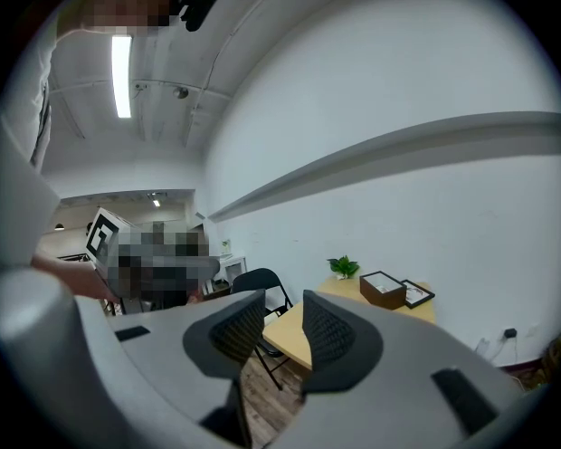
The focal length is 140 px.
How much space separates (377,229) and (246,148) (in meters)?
1.402

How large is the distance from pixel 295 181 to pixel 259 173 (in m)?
0.345

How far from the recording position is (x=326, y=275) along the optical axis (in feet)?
3.176

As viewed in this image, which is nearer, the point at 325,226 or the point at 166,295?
the point at 166,295

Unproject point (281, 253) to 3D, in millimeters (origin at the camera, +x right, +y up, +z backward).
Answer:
(13, -277, -1314)

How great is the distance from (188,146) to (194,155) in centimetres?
25.0

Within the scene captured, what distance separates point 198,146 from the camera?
2699 mm

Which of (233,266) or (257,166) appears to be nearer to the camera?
(257,166)

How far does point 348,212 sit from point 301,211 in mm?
382

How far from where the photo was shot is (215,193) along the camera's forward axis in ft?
7.131

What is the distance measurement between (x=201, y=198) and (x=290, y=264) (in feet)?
8.592

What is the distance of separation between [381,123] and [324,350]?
81.1 cm

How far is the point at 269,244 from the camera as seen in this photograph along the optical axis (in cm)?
145.5

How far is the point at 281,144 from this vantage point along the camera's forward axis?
951mm

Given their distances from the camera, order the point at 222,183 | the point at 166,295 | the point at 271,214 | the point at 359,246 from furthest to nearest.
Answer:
the point at 222,183, the point at 271,214, the point at 359,246, the point at 166,295

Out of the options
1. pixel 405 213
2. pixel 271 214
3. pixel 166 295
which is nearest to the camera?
pixel 166 295

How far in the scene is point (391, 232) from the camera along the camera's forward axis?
62.3cm

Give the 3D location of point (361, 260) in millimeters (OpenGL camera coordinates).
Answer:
(502, -223, -762)

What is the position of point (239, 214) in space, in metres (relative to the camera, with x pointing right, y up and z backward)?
(-0.589, 0.148, -1.919)

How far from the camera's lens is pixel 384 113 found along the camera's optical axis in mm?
440

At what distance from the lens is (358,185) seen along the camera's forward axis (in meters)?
0.735

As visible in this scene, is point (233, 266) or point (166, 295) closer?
point (166, 295)

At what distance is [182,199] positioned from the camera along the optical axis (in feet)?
14.083
